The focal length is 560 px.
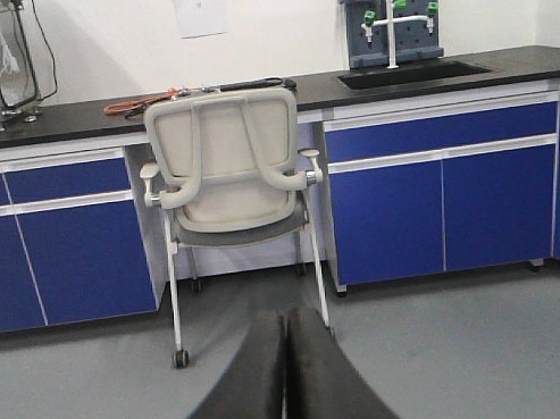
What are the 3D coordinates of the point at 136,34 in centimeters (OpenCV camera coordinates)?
(-59.7, -73.1, 235.2)

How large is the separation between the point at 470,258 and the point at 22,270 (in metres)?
1.578

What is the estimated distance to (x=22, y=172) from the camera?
1811mm

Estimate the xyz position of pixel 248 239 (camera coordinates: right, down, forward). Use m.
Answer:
(-0.100, 0.093, 1.760)

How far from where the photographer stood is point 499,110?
1867 millimetres

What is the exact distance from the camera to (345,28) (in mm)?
2420

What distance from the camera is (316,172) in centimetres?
174.9

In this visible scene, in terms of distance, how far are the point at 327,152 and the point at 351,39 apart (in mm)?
785

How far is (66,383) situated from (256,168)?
36.32 inches

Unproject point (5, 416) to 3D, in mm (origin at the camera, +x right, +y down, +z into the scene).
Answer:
(-816, 615, 1690)

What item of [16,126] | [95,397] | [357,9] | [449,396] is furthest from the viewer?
[357,9]

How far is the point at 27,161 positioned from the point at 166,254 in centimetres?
62.2

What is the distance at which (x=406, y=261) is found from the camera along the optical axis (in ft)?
6.683

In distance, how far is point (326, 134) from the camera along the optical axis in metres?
1.846

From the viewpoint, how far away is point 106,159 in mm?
1821

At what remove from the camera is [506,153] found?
1.921 metres

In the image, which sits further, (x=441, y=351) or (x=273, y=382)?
(x=441, y=351)

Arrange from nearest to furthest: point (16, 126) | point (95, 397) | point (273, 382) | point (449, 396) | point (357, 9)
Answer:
point (273, 382)
point (449, 396)
point (95, 397)
point (16, 126)
point (357, 9)

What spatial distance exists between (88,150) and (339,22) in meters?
1.226

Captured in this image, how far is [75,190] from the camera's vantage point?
1847mm

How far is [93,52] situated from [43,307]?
3.502 feet

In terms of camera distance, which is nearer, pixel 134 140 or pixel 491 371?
pixel 491 371

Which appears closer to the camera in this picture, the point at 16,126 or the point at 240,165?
the point at 240,165
